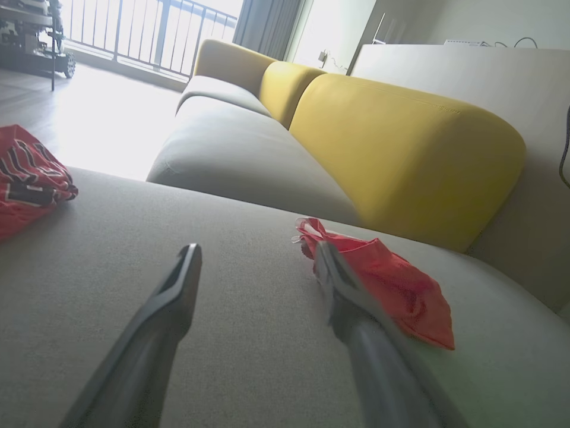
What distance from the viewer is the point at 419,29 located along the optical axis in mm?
1634

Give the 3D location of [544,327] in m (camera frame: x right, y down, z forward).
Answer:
(0.424, 0.186, 0.501)

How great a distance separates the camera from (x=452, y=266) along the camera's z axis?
1.910ft

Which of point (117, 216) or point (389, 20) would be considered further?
point (389, 20)

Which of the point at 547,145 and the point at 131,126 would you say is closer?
the point at 547,145

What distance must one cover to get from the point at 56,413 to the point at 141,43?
3693mm

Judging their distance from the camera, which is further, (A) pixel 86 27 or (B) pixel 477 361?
(A) pixel 86 27

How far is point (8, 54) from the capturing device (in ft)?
6.03

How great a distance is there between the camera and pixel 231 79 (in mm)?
2359

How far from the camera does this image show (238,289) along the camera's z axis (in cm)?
31.0

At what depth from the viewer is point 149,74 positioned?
2964 millimetres

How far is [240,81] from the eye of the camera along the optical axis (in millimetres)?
2352

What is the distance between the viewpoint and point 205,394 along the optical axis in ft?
0.70

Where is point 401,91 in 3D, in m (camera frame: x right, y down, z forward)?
(0.345, -0.369, 0.885)

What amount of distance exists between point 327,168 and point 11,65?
98.73 inches

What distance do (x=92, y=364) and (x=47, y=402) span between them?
3.4 centimetres

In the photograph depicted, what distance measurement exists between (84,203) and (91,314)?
0.18 m

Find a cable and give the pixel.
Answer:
(568, 130)
